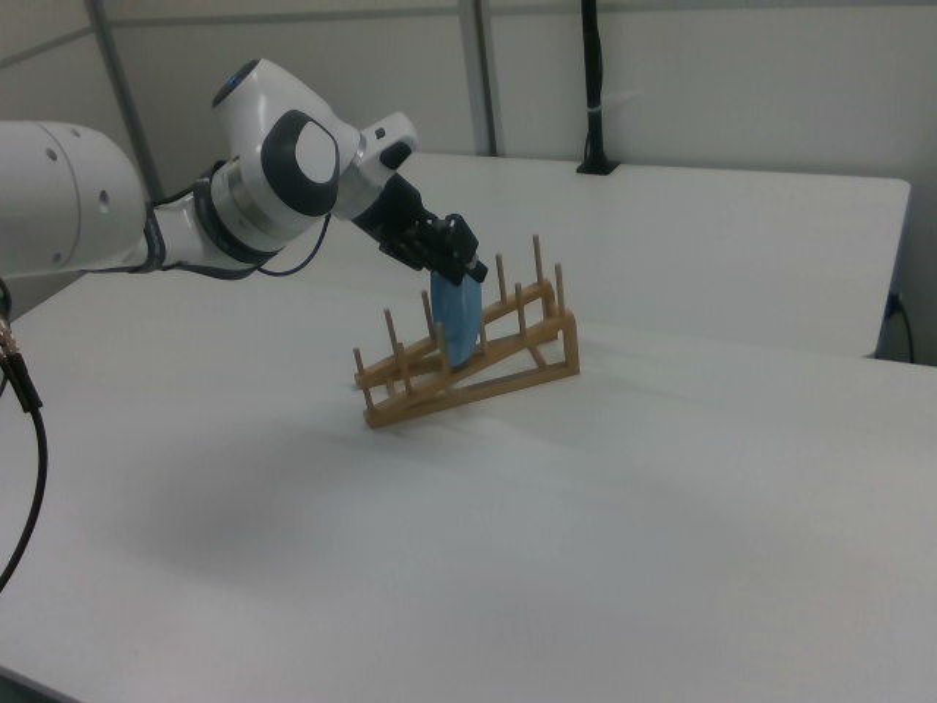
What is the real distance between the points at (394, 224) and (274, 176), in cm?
18.7
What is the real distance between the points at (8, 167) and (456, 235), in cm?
49.2
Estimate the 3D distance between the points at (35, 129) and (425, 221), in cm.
44.8
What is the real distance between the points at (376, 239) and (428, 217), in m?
0.063
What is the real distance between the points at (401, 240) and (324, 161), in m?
0.193
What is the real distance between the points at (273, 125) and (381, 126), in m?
0.145
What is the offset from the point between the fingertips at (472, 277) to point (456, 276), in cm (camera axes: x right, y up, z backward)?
-2.0, 0.3, -1.0
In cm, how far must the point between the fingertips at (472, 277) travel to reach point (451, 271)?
2.7
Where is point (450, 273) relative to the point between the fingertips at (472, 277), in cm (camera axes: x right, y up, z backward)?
-2.7, 0.6, -0.4
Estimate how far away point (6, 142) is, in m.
0.593
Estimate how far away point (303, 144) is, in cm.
83.7
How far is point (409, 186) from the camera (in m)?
0.984
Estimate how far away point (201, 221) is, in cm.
86.3
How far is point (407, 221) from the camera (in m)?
0.978
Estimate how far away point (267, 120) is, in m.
0.844
